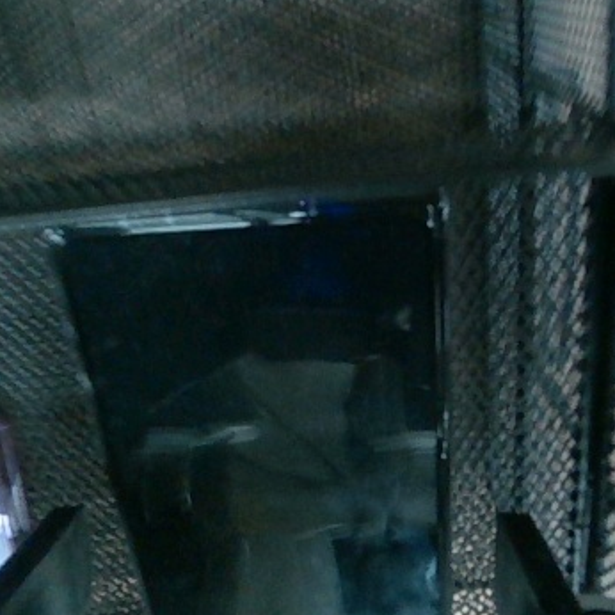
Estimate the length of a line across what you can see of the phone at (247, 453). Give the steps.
Physical span ~ 8.0 cm
Endpoints: (110, 456), (440, 449)
Span in pixels = sqrt((440 - 110)**2 + (456 - 449)**2) = 330 px
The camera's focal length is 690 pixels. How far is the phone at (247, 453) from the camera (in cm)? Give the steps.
Distance from the camera = focal length * physical span / span in pixels = 690 * 8.0 / 330 = 16.7 cm
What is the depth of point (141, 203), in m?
0.108
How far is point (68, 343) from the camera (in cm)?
28.4
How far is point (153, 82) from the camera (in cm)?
24.4
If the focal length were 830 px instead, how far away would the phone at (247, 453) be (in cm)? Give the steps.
Distance from the camera = focal length * physical span / span in pixels = 830 * 8.0 / 330 = 20.1 cm
